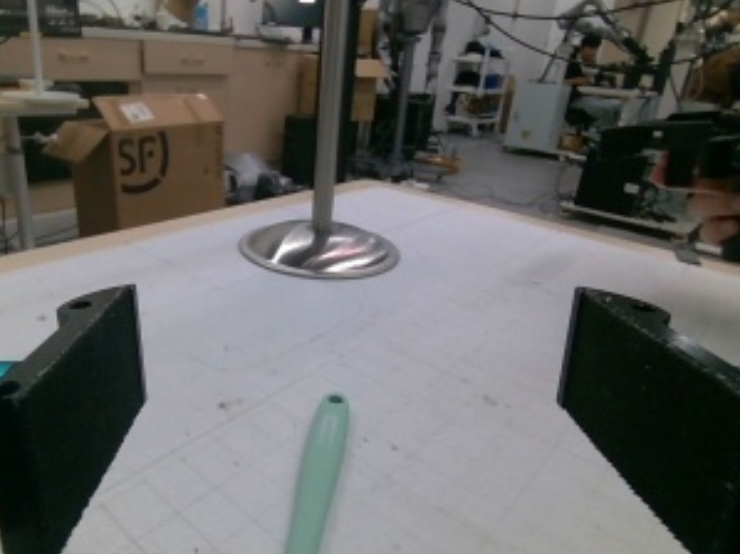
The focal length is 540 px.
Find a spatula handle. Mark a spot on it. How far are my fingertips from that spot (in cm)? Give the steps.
Where the fingertips would meet: pixel (345, 324), depth ≈ 11.4 cm
Spatula handle: pixel (315, 476), depth ≈ 23.3 cm
Forward = object depth - fingertip depth = 23.3 - 11.4 = 11.9 cm
Right of the fingertips ≈ -0.3 cm
Down from the fingertips ≈ 7.4 cm
Total distance = √(forward² + right² + down²) = √(11.9² + (-0.3)² + 7.4²) = 14.0 cm
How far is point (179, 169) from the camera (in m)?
2.04
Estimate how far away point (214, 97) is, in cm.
313.3
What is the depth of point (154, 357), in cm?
31.9
